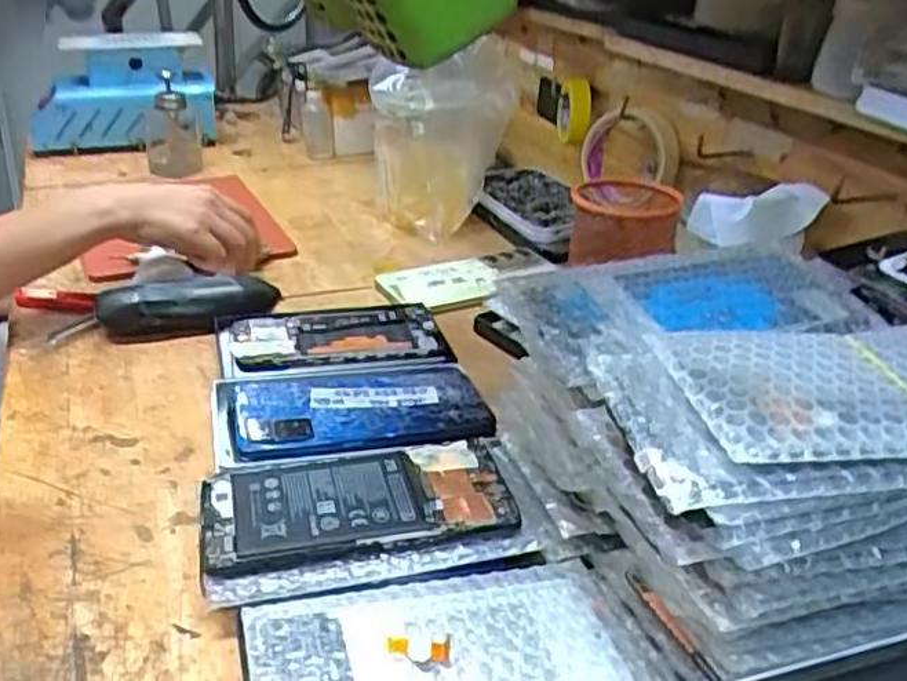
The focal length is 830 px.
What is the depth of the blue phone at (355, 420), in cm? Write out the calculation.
Opposite edges: (218, 418), (482, 397)
True span parallel to the image plane ≈ 17.3 cm
Span in the image = √((482 - 218)² + (418 - 397)²) = 265 px
Distance = focal length · true span / span in the image = 830 · 17.3 / 265 = 54.2 cm
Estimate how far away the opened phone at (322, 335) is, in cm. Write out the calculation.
Opposite edges: (217, 348), (442, 332)
True span parallel to the image plane ≈ 17.1 cm
Span in the image = √((442 - 217)² + (348 - 332)²) = 226 px
Distance = focal length · true span / span in the image = 830 · 17.1 / 226 = 62.8 cm
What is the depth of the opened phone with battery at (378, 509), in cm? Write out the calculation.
Opposite edges: (201, 527), (507, 485)
True span parallel to the image plane ≈ 16.4 cm
Span in the image = √((507 - 201)² + (527 - 485)²) = 309 px
Distance = focal length · true span / span in the image = 830 · 16.4 / 309 = 44.1 cm
